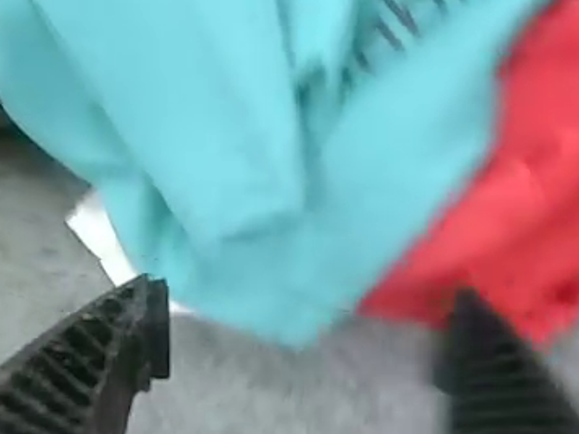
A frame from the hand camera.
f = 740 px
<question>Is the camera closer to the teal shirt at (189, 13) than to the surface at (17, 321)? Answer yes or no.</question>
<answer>yes</answer>
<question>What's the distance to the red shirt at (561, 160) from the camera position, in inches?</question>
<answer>8.1 inches</answer>
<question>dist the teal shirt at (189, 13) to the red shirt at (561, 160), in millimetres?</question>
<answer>107 millimetres</answer>
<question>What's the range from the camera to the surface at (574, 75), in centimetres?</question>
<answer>21.0 centimetres</answer>
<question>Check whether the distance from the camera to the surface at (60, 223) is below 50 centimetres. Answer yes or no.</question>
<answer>yes</answer>
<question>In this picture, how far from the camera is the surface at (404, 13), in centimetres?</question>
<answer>19.7 centimetres</answer>
